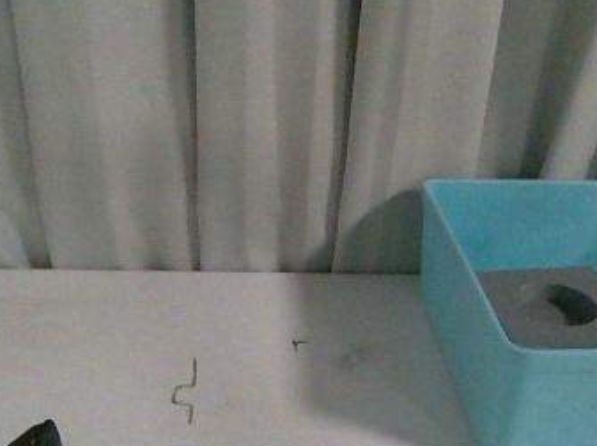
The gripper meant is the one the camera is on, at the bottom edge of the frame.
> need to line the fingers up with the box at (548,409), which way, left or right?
right
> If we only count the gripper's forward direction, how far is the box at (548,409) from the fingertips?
0.239 metres
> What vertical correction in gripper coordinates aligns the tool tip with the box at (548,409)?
down: 0.198 metres
